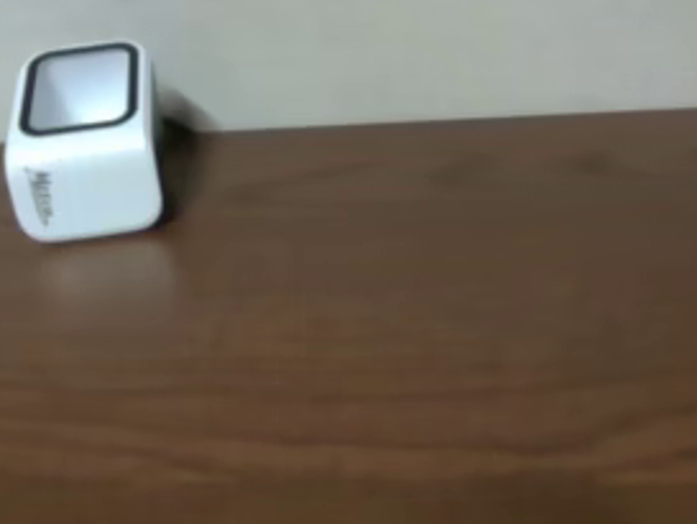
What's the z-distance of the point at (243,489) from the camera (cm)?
About 32.6cm.
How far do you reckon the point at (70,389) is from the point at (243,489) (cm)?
approx 11.1cm
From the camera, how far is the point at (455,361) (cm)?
About 37.9cm from the camera.
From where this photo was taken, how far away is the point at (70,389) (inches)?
Roughly 15.2in.
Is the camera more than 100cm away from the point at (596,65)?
No
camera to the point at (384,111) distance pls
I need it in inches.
It's 23.9in away.
